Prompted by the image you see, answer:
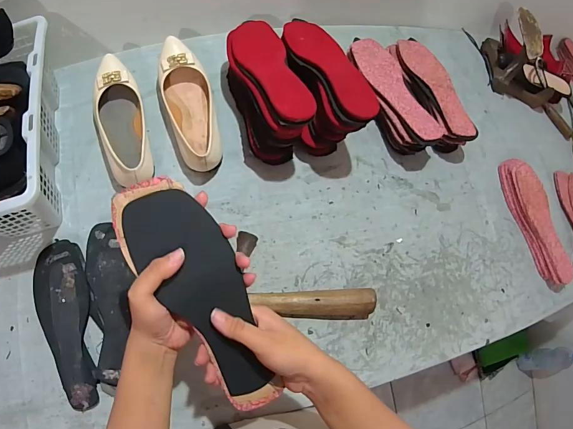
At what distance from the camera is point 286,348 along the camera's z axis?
31.6cm

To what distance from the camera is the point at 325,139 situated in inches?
22.72

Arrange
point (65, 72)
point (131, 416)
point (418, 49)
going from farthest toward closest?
point (418, 49)
point (65, 72)
point (131, 416)

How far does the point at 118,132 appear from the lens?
0.54 m

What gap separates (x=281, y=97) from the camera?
487 mm

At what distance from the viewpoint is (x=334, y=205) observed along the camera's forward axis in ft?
1.96

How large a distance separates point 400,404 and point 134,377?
3.831 feet

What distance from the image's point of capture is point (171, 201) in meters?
0.32

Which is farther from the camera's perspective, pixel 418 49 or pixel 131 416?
pixel 418 49

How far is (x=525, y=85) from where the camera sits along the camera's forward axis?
0.77 metres

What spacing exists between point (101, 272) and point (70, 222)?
110mm

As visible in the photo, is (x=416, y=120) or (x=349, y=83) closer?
(x=349, y=83)

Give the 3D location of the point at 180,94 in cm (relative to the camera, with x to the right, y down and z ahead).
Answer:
(-17.0, -20.4, 60.2)

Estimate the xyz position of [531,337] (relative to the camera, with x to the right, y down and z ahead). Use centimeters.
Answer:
(100.3, 44.5, 124.9)

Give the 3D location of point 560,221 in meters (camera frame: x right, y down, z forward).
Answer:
(0.601, -0.007, 0.681)

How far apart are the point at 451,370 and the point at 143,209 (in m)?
1.30

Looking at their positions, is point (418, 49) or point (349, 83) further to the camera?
point (418, 49)

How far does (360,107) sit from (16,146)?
1.512 feet

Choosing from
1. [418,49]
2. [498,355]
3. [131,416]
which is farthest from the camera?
[498,355]

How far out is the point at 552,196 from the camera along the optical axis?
0.70 metres

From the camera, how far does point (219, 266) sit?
1.054 ft

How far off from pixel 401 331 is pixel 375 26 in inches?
25.04

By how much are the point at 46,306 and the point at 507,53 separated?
1.10 metres
